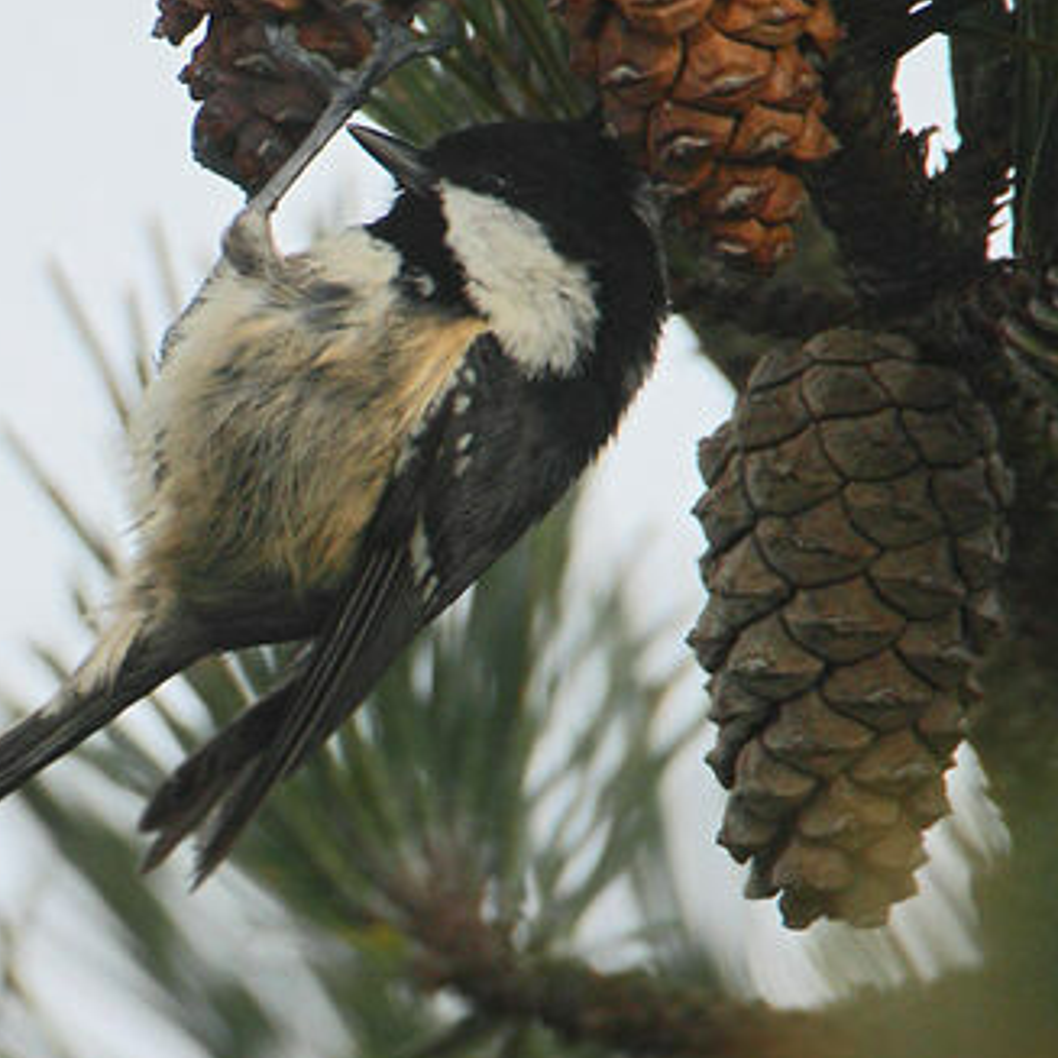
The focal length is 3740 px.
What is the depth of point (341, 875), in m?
0.408
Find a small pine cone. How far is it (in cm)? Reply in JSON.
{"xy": [842, 616], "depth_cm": 32.7}
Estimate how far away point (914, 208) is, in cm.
32.5
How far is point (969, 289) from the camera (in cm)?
32.6
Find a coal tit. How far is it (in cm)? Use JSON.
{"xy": [351, 454], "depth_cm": 43.2}
